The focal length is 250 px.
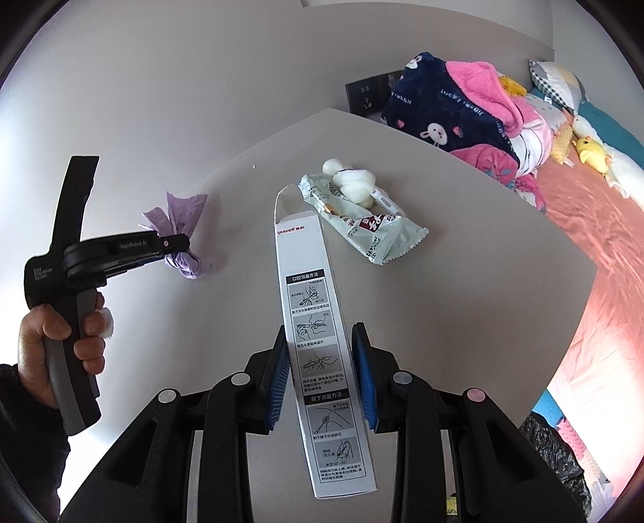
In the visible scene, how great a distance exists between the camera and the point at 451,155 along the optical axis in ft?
0.839

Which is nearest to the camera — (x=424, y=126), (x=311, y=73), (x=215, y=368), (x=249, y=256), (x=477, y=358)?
(x=477, y=358)

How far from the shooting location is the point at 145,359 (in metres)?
0.202

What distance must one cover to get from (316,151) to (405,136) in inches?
5.07

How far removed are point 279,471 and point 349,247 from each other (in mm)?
192

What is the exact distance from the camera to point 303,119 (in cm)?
39.0

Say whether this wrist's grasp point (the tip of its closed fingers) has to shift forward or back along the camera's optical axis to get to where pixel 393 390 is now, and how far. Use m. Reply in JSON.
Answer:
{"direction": "back", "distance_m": 0.058}

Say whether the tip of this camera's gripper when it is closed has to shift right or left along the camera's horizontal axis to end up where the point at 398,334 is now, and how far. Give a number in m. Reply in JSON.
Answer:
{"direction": "right", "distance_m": 0.054}

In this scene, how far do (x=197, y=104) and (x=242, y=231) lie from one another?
0.225 meters

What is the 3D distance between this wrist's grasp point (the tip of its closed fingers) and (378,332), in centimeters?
6.0

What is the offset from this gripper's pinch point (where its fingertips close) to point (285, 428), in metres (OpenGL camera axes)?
(-0.028, -0.076, -0.020)

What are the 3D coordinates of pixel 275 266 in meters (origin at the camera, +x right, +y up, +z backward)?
(-0.043, 0.004, -0.224)

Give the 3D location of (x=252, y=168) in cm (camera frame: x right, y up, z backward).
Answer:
(-10.1, 14.8, -32.9)

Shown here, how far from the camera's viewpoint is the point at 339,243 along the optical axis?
0.728ft

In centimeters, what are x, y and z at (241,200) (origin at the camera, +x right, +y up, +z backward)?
(-10.2, 8.8, -29.2)

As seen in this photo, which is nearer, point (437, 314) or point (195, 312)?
point (437, 314)

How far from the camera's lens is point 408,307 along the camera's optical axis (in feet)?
0.581

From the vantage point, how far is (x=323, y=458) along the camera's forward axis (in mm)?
82

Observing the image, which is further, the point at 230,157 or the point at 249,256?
the point at 230,157

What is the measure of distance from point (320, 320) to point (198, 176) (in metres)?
0.363

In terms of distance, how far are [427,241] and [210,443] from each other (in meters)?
0.209

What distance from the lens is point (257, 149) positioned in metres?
0.363

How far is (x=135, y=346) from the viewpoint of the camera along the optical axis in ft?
0.700

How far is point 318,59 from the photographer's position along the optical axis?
0.313 m

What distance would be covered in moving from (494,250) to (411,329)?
0.108 metres

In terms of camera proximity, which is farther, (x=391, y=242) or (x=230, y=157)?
(x=230, y=157)

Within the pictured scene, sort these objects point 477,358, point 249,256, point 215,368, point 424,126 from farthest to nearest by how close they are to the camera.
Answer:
point 424,126
point 249,256
point 215,368
point 477,358
